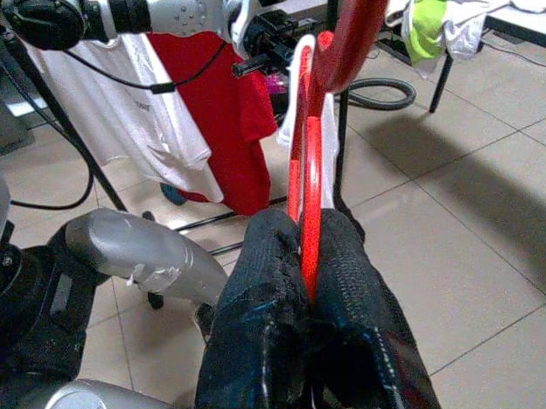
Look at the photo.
From where the picture was taken, the red bar at (309, 214) is about 71mm away.
From where the picture was taken, the surface at (187, 133) is about 792mm away.
From where the picture was taken, the surface at (504, 251) is about 1056mm away.
From where the picture was taken, the surface at (316, 234) is about 70mm away.
From where the picture was taken, the surface at (440, 359) is about 906mm away.
From where the picture was taken, the surface at (532, 259) is about 1031mm away.
Along the camera's viewing axis, the surface at (543, 320) is 937mm out.
The z-distance from the camera to the surface at (75, 88) is 844mm.
